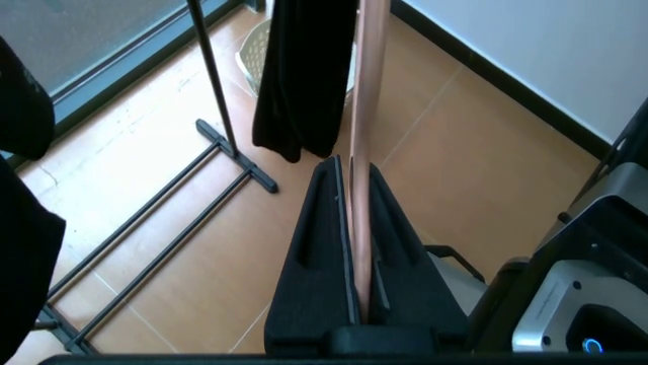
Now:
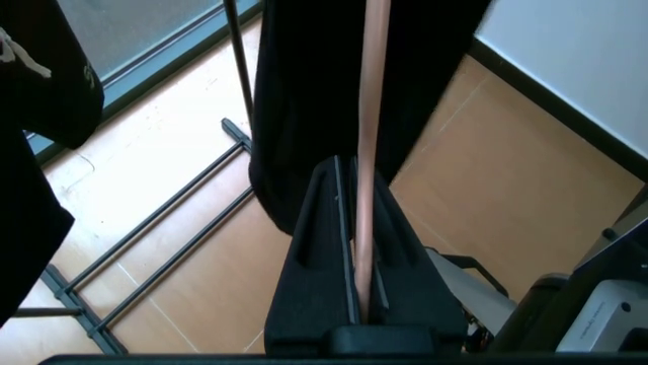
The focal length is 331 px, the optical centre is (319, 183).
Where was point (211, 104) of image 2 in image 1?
[185, 106]
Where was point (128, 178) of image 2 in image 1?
[100, 185]
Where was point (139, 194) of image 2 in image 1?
[113, 200]
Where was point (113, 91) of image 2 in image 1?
[81, 95]
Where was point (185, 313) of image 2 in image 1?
[167, 319]
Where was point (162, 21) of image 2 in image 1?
[129, 22]
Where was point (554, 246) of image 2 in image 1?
[527, 231]
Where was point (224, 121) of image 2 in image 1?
[198, 122]
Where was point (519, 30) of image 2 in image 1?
[487, 23]
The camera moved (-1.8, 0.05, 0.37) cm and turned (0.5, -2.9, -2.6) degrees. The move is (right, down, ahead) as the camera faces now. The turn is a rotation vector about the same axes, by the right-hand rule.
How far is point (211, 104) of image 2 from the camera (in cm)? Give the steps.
Match in image 1: (185, 106)
Lens distortion: small
With the camera's turn undone = (185, 106) rotated by (-0.5, 2.9, 2.6) degrees = (208, 105)
Shift in x = 208 − 211 = -3 px, too small to triangulate
Depth ≈ 131.7 cm
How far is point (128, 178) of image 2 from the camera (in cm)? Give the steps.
Match in image 1: (100, 185)
Lens distortion: small
With the camera's turn undone = (100, 185) rotated by (-0.5, 2.9, 2.6) degrees = (123, 179)
Shift in x = 123 − 128 = -5 px, too small to triangulate
Depth ≈ 118.3 cm
